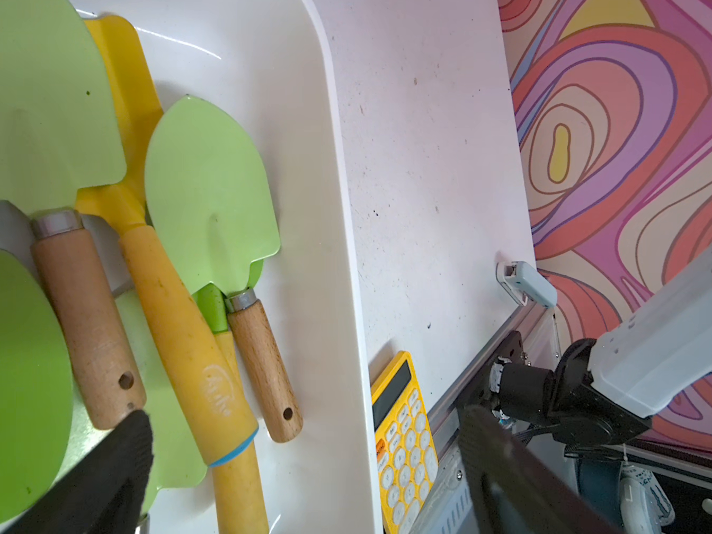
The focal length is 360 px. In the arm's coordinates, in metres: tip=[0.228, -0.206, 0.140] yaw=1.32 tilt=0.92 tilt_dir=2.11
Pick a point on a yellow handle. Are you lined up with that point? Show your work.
Yellow handle: at (210, 397)
Spot straight below the gripper: (194, 380)
Offset right in the image ~ 0.005 m
Offset up in the image ~ -0.006 m
Image right, in the arm's axes = (cos(yaw), sin(yaw)) = (cos(1.32), sin(1.32)) = (0.248, 0.969)
Image up, in the arm's axes = (-sin(yaw), cos(yaw)) = (-0.969, 0.248)
Move = offset right * image right + offset up * image up = 0.005 * (0.248, 0.969) + (-0.006) * (-0.969, 0.248) = (0.007, 0.003) m
New position = tip + move = (0.228, -0.206) + (0.007, 0.003) = (0.235, -0.203) m
Distance to move = sqrt(0.007**2 + 0.003**2) = 0.008 m
Lined up (within 0.02 m)? 0.008 < 0.02, so yes
